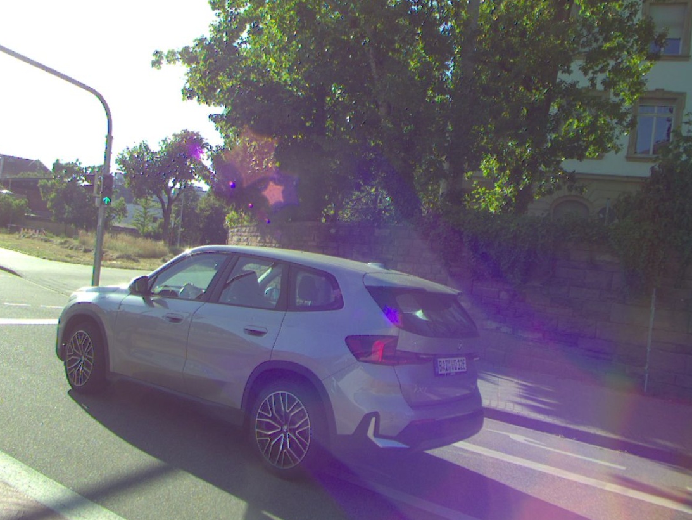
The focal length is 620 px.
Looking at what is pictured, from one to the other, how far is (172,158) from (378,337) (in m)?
53.2

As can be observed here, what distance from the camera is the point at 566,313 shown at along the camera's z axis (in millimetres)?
10734

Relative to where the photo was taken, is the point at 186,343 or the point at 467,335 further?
the point at 186,343

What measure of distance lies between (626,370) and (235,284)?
292 inches

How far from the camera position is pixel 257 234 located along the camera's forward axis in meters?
19.4

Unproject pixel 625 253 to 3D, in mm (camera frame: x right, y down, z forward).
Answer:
(4338, -97, 10056)

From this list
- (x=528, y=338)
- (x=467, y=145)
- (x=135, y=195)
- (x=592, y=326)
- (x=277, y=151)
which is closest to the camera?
(x=592, y=326)

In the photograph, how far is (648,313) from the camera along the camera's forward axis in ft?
32.5

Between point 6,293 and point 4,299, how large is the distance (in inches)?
50.1

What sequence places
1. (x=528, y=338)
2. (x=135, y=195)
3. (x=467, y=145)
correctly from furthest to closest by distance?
(x=135, y=195)
(x=467, y=145)
(x=528, y=338)

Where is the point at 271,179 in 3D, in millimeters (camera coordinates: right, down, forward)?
(-2157, -2216, 17732)

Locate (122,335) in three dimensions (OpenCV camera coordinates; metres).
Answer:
(-2.06, 0.67, 5.61)

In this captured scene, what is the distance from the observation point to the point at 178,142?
180 ft

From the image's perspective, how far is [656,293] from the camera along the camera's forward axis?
9.88m

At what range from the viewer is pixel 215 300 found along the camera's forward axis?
205 inches

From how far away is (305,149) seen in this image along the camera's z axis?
57.4 feet

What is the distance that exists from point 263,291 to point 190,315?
0.65 meters

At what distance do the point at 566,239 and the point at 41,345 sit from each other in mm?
8363

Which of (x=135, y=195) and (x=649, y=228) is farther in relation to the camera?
(x=135, y=195)

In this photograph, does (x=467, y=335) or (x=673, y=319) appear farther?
(x=673, y=319)

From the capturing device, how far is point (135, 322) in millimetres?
5546

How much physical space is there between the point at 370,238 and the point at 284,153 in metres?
3.47

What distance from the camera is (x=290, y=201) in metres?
17.1
